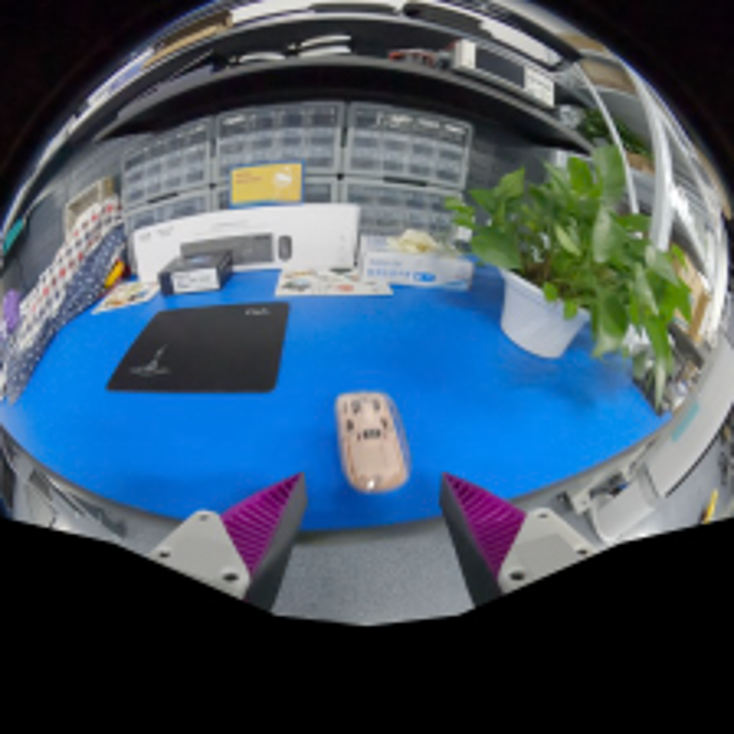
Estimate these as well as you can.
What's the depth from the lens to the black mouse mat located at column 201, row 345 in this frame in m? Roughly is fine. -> ~0.35 m
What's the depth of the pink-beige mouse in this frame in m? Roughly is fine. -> ~0.24 m
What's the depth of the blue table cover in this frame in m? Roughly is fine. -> ~0.37 m
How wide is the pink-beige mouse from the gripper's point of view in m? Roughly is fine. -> ~0.06 m
